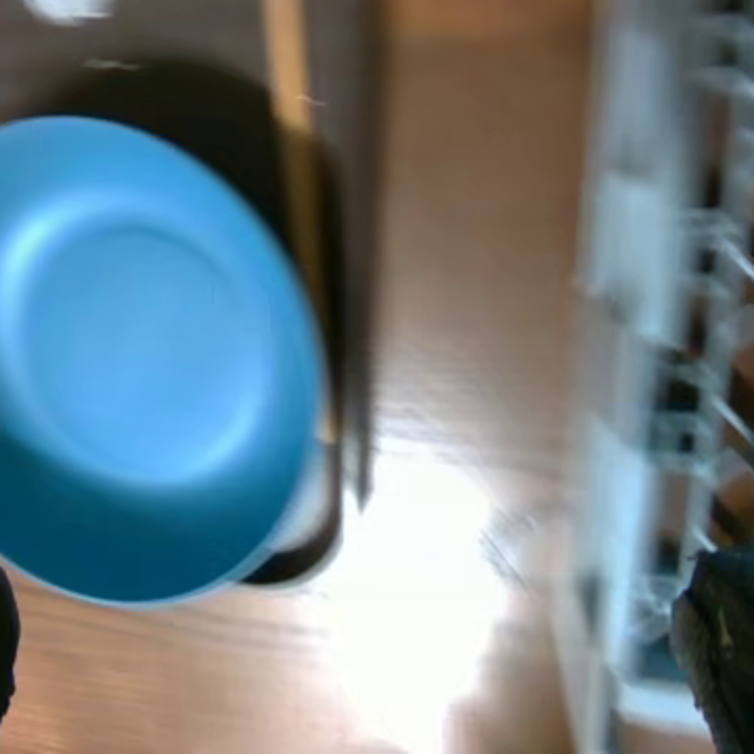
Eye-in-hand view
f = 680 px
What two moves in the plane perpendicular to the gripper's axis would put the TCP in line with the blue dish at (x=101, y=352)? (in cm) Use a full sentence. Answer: The alignment correction needed for the blue dish at (x=101, y=352) in the end effector's frame is 11.1 cm to the left and 5.2 cm down.
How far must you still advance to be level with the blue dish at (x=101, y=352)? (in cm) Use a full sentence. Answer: The fingertips would come level with the blue dish after a forward move of 22.2 cm.
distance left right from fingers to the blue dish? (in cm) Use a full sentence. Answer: The left/right gap between the gripper fingers and the blue dish measures 11.1 cm to the left.
